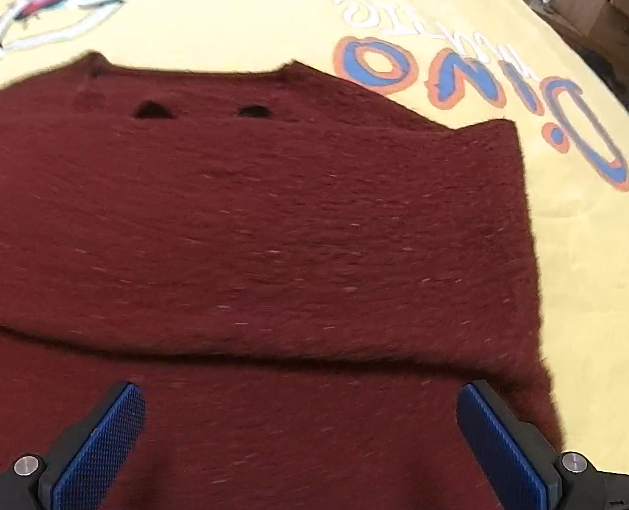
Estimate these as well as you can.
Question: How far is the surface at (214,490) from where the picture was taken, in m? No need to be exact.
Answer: 0.12 meters

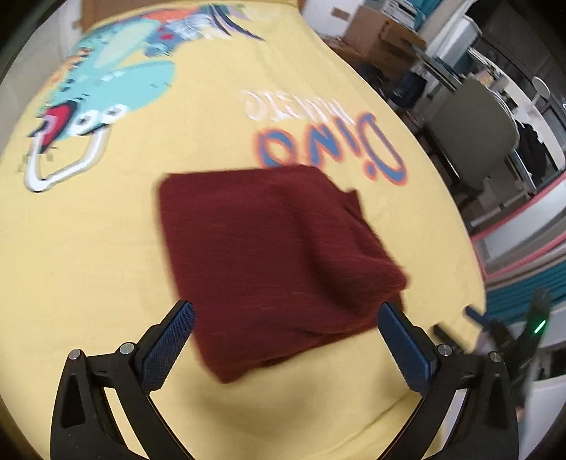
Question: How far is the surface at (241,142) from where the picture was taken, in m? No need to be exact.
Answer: 0.32 meters

